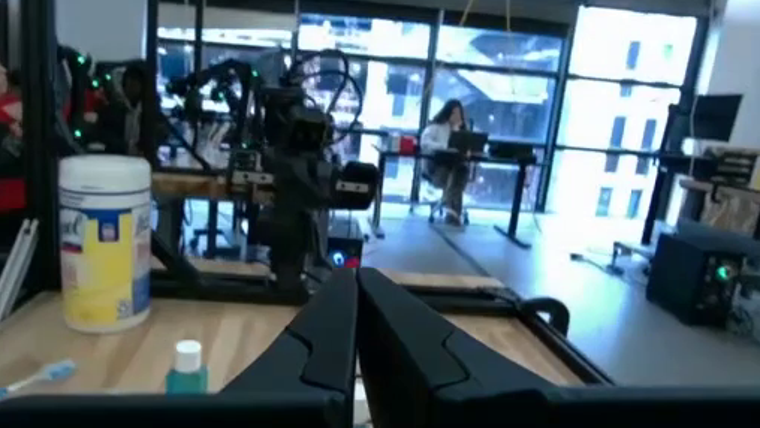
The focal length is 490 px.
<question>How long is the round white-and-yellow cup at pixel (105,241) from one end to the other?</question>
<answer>21.4 centimeters</answer>
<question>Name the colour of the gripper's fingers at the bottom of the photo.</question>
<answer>The gripper's fingers are black.</answer>
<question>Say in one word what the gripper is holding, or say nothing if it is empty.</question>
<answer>Nothing</answer>
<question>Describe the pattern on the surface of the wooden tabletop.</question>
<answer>The tabletop has strips of lighter and darker wood grain.</answer>
